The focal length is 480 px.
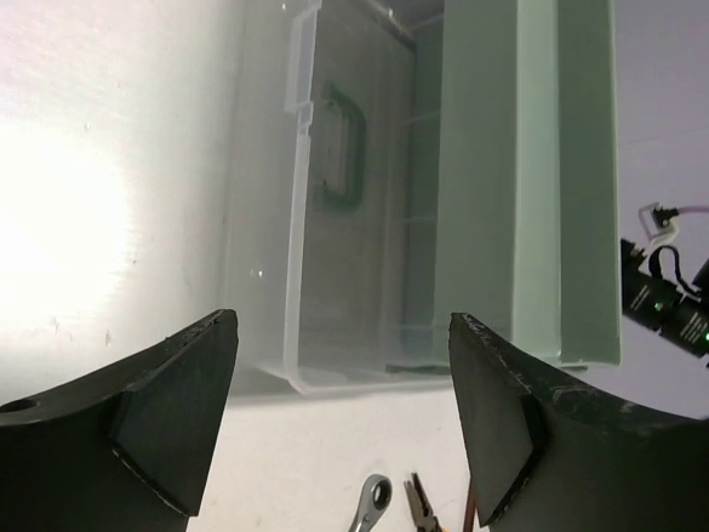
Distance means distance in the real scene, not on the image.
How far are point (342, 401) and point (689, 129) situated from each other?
743mm

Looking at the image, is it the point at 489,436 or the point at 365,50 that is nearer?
the point at 489,436

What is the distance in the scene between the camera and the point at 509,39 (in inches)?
10.82

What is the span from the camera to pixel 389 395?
506mm

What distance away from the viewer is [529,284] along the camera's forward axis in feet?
0.89

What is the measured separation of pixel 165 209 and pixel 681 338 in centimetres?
54.7

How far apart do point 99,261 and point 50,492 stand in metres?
0.27

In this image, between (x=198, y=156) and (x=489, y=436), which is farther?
(x=198, y=156)

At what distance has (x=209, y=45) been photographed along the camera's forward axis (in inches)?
14.50

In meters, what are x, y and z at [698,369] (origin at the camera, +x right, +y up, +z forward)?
(0.559, -0.167, 0.759)

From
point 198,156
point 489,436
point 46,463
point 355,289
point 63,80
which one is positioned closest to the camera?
point 46,463

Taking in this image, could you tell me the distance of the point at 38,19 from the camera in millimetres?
285

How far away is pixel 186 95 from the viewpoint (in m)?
0.35

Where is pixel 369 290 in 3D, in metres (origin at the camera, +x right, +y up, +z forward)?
(0.014, -0.023, 0.460)

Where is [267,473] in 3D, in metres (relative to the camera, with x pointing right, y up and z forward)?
(-0.071, -0.169, 0.385)

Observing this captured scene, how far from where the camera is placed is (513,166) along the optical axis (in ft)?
0.86

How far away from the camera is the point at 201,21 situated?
1.195ft

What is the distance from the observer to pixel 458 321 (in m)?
0.14

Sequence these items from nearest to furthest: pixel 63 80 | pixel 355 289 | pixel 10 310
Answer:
1. pixel 10 310
2. pixel 63 80
3. pixel 355 289

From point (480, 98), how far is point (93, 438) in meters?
0.27

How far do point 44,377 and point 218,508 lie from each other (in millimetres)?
160

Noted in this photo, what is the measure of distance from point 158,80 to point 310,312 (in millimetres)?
219

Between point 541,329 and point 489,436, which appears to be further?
point 541,329
